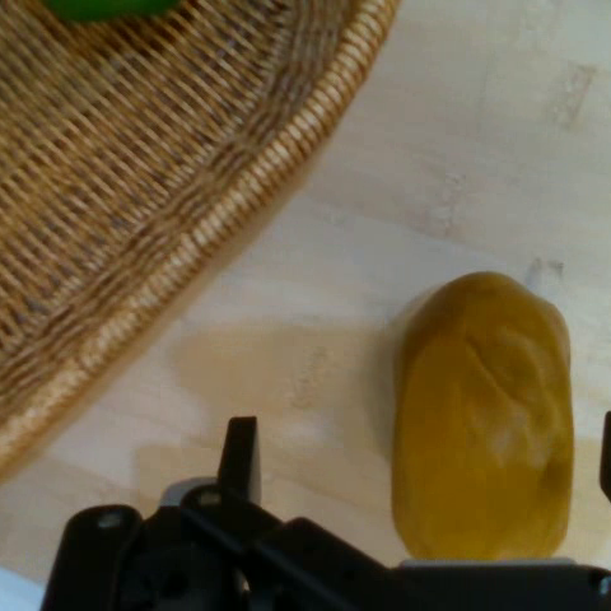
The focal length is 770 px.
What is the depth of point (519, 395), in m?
0.207
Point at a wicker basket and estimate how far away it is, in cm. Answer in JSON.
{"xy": [68, 229], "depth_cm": 28.3}
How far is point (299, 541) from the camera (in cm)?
11.1
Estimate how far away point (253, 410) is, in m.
0.272
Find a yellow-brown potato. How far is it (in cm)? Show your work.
Location: (484, 413)
Edge pixels: (395, 416), (572, 416)
Apparent size = 572 - 395 = 177 px
Physical size ≈ 4.7 cm
Distance from the camera = focal length * physical size / apparent size = 770 * 4.7 / 177 = 20.4 cm
